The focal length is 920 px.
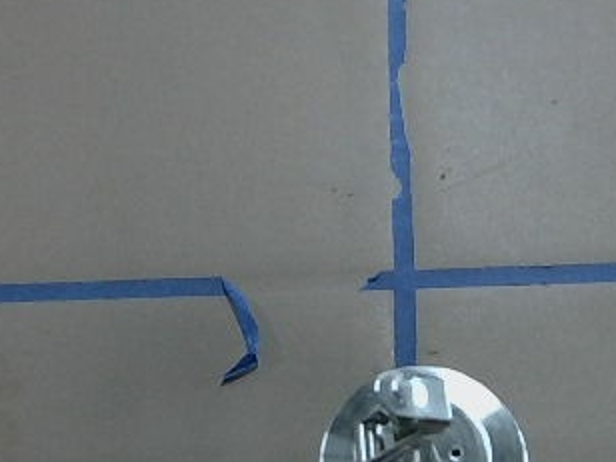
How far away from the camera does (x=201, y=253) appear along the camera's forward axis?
1.485 ft

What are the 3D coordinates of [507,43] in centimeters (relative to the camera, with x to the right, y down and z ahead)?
(10.8, -10.2, 50.2)

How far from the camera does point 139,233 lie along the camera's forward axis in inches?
18.19

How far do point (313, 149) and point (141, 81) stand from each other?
0.106 m

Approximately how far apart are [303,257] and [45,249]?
0.420 ft

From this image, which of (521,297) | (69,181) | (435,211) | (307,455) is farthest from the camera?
(69,181)

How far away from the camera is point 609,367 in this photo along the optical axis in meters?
0.403

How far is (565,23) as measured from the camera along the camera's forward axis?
50.6cm

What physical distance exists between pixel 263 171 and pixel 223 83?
6.2cm

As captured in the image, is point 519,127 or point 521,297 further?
point 519,127

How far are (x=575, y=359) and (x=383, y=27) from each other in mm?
216

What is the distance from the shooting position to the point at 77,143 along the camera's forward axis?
0.494m

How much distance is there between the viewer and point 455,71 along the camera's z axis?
496 millimetres

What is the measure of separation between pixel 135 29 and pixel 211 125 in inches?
3.29

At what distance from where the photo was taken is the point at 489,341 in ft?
1.363

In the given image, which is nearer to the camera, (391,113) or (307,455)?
(307,455)

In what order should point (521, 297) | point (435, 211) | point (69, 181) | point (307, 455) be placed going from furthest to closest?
point (69, 181) > point (435, 211) > point (521, 297) > point (307, 455)

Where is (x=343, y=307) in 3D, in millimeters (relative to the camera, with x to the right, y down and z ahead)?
(16, 36, 431)

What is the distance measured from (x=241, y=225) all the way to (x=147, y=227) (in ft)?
0.154

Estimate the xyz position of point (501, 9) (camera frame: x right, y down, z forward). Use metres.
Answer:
(0.107, -0.123, 0.515)

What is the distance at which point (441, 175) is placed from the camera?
0.463 m

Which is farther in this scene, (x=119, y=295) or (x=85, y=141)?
(x=85, y=141)

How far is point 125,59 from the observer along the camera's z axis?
0.521m
